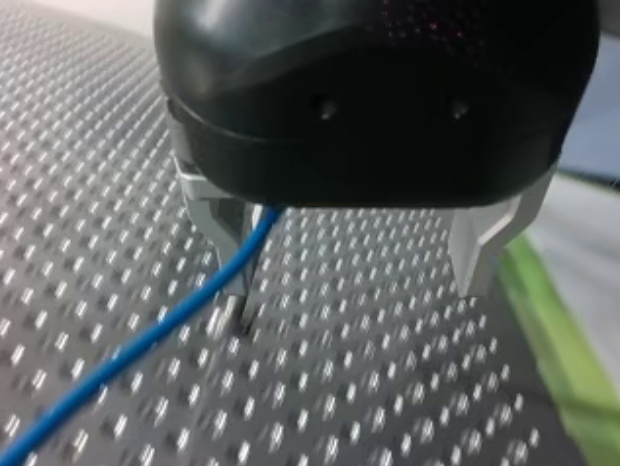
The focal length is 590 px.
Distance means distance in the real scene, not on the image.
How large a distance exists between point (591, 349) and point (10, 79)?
413 mm

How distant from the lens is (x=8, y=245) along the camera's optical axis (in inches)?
9.85

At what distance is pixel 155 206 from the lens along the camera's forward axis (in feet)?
1.044

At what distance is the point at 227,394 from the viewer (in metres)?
0.212

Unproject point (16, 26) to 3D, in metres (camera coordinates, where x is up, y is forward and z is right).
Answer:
(0.182, 0.534, -0.259)

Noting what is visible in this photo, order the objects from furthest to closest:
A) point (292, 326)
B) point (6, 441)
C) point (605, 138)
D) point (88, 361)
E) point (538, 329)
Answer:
point (605, 138)
point (538, 329)
point (292, 326)
point (88, 361)
point (6, 441)

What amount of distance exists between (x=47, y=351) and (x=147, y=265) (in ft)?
0.230

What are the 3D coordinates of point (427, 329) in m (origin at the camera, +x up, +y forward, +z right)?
(-0.048, 0.291, 0.058)

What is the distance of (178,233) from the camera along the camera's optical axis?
301mm

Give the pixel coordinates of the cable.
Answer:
[133,345]

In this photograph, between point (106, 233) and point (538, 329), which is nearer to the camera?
point (106, 233)

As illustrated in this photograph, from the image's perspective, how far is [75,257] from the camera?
258mm

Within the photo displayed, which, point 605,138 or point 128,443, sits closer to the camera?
point 128,443

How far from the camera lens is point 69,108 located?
407 millimetres

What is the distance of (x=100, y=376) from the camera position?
194 mm

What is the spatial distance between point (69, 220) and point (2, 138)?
0.302 ft

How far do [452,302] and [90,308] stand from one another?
0.189m

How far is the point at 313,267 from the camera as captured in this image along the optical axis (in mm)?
313
